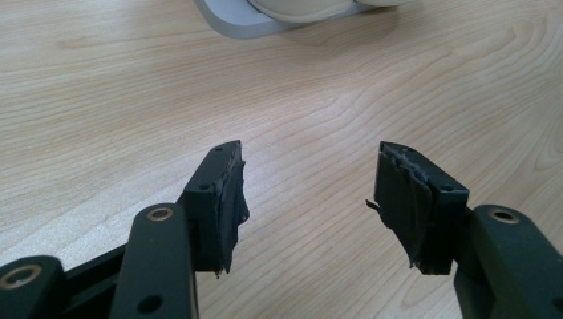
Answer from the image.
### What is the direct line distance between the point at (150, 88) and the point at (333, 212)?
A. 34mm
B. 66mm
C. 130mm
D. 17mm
C

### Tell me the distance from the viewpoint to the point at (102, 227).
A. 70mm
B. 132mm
B

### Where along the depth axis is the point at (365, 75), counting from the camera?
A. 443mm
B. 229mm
B

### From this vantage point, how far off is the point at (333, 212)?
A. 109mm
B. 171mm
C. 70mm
B

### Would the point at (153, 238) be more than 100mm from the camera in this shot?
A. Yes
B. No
B

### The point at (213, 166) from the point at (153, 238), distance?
28mm

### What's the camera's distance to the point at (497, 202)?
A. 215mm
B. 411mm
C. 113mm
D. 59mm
A

